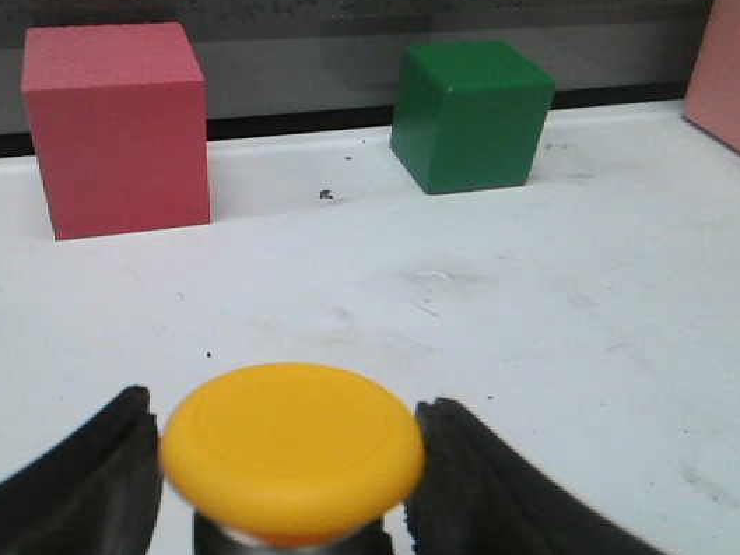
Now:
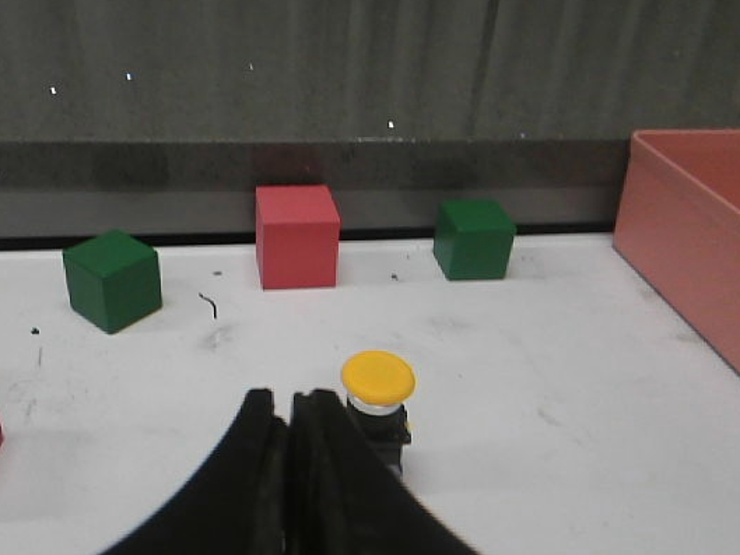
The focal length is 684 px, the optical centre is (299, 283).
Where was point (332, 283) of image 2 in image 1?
[203, 214]
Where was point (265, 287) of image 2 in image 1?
[58, 233]
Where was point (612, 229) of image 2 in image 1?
[681, 94]
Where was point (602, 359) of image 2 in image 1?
out of view
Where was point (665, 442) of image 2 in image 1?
out of view
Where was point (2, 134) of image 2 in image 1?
out of view
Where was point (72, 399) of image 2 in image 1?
out of view
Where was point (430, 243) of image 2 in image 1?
[385, 134]
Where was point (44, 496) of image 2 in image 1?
out of view
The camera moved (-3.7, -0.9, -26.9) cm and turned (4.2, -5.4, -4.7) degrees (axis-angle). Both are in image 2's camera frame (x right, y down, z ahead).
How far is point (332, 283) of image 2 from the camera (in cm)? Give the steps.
In image 1: (203, 214)
Lens distortion: small
Without the rotation = (203, 214) rotated by (-4.2, 5.4, 4.7) degrees = (272, 260)
Shift in x = 272 − 332 = -60 px
Pixels from centre = 272 − 299 = -27 px
Depth = (focal length × move right − pixels from centre × move ahead) / shift = (684 × (-3.7) − (-27) × (-26.9)) / (-60) = (-2530.8 − 726.3) / (-60) = -3257.1 / (-60) = 54.3 cm
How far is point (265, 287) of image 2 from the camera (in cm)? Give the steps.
In image 1: (58, 233)
Lens distortion: small
Without the rotation = (58, 233) rotated by (-4.2, 5.4, 4.7) degrees = (132, 268)
Shift in x = 132 − 265 = -133 px
Pixels from centre = 132 − 299 = -167 px
Depth = (focal length × move right − pixels from centre × move ahead) / shift = (684 × (-3.7) − (-167) × (-26.9)) / (-133) = (-2530.8 − 4492.3) / (-133) = -7023.1 / (-133) = 52.8 cm
